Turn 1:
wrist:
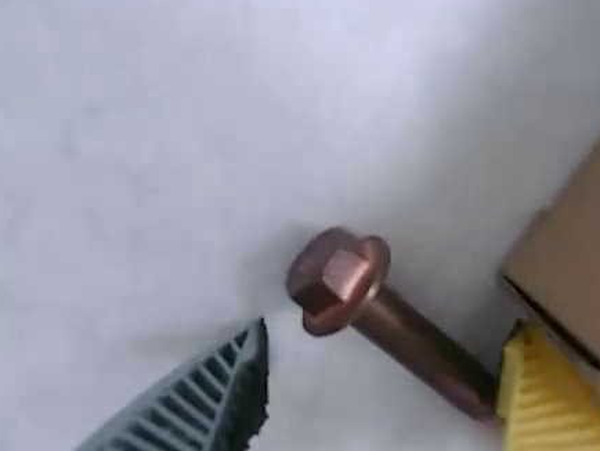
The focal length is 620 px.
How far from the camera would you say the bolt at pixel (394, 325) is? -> 11.4 centimeters
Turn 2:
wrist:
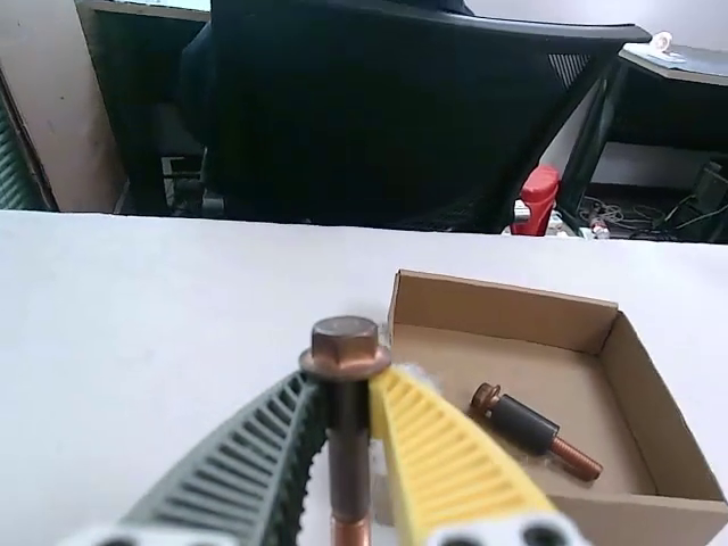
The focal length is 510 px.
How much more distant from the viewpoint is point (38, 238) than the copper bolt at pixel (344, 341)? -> 28.0 centimeters
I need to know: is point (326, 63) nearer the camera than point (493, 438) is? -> No
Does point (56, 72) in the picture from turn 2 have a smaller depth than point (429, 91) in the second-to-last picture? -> No
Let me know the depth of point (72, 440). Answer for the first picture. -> 12.1 centimeters
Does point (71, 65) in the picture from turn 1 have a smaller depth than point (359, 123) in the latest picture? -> Yes
